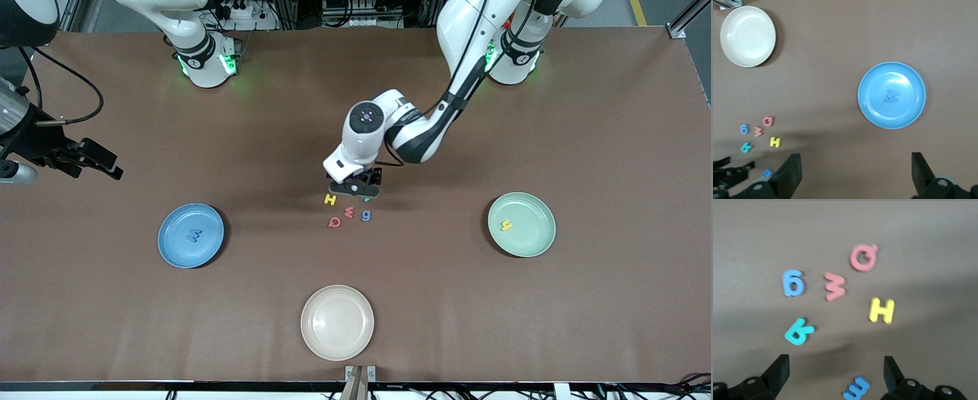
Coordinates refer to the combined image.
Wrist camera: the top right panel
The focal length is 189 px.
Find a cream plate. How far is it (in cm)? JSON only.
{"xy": [748, 36], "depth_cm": 62.9}
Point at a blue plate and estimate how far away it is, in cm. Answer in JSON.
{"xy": [907, 110], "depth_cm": 56.0}
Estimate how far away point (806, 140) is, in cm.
62.0
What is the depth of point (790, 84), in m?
0.62
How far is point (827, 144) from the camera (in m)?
0.61
